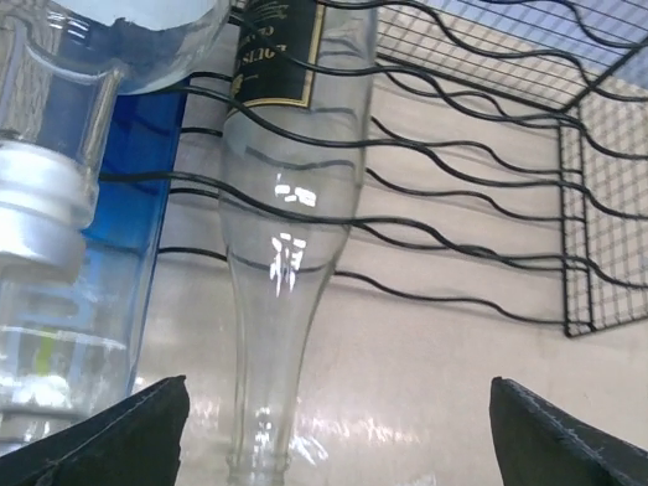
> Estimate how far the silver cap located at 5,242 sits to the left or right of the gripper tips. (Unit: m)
Left: 0.085 meters.
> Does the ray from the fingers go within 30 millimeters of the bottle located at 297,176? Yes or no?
No.
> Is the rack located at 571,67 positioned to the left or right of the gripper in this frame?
Right.
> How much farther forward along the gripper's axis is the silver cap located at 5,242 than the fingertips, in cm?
2.2 centimeters.
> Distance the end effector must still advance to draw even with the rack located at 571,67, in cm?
38.3 centimeters.
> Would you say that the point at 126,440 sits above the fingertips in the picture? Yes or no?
No.
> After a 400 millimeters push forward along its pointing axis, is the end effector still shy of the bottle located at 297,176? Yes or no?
No.
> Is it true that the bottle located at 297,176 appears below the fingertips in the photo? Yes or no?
No.
